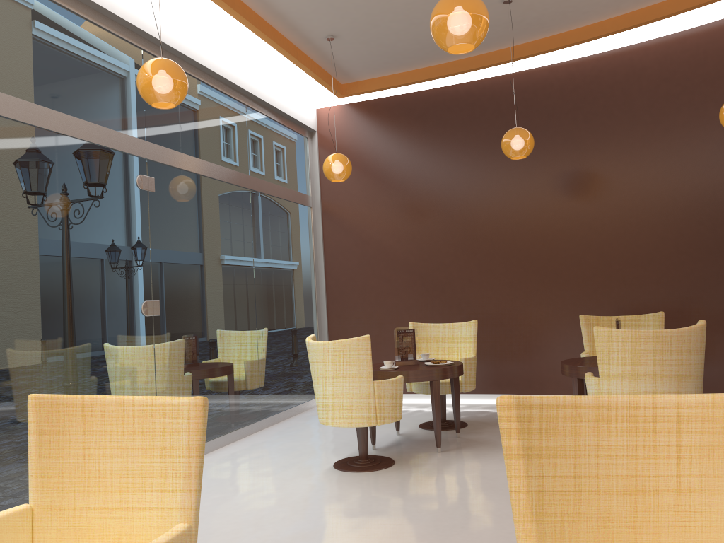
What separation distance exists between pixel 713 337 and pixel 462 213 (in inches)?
115

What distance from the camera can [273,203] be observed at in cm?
705

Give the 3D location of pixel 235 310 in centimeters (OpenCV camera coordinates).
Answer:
(-124, 38, 615)

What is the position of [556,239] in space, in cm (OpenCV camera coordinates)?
(217, -36, 700)

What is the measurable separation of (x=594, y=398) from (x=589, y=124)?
5.90 m

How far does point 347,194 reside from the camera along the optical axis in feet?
26.3

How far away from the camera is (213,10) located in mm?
5505

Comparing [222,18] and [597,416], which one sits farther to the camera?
[222,18]

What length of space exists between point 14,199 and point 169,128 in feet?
5.79

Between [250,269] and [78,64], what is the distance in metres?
2.65

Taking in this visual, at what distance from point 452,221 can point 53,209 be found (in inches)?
181

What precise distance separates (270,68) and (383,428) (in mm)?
4039

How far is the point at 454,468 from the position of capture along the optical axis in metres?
4.60

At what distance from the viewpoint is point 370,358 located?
14.9ft

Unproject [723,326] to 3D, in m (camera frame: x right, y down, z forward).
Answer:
(3.51, 0.53, 6.09)

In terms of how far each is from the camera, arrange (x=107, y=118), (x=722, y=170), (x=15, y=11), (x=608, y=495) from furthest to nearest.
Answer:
(x=722, y=170)
(x=107, y=118)
(x=15, y=11)
(x=608, y=495)

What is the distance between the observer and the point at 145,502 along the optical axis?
2.04 metres

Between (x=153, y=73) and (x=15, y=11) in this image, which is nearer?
(x=153, y=73)

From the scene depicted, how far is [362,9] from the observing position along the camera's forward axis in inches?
232

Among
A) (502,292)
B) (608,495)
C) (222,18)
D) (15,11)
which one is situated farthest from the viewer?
(502,292)

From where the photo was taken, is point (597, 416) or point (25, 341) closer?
point (597, 416)

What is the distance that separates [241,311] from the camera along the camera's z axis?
6.24 m

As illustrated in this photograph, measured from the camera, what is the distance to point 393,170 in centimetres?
780
